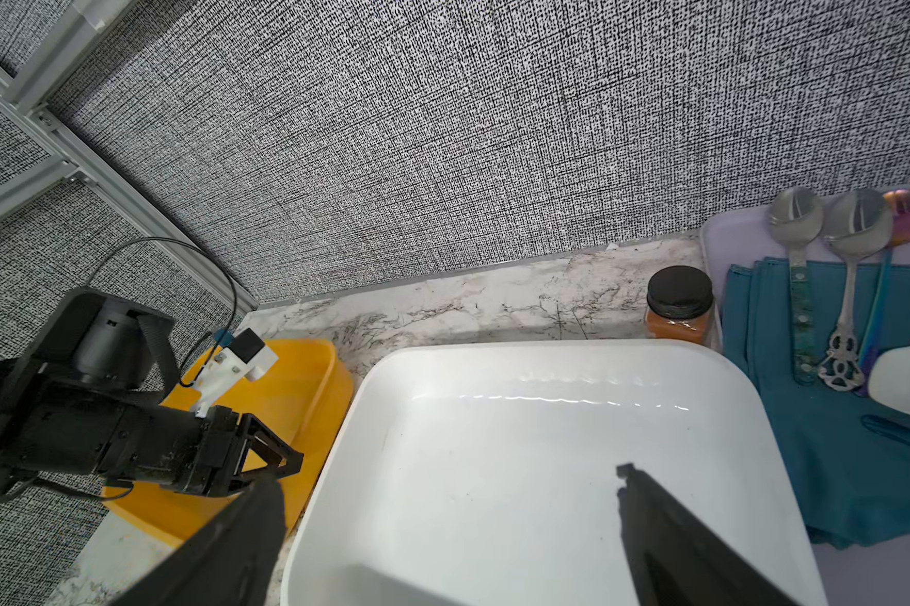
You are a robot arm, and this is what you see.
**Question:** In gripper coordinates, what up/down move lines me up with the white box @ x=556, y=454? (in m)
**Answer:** down: 0.186 m

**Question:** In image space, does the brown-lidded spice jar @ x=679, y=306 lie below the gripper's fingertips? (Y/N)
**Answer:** N

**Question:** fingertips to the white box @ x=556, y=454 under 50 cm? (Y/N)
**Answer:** Y

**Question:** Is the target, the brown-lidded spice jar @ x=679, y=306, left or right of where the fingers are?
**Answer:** right

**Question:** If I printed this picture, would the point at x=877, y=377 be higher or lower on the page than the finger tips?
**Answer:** higher

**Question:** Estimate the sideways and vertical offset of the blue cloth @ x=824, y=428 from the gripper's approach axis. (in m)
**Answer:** right: 0.271 m, then down: 0.103 m

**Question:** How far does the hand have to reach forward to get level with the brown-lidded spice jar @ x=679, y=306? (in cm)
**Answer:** ~17.1 cm

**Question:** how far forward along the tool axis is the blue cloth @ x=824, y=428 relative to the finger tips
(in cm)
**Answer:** ~12.6 cm

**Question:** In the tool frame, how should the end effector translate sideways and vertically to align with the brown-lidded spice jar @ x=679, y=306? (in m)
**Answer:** right: 0.172 m, then down: 0.032 m

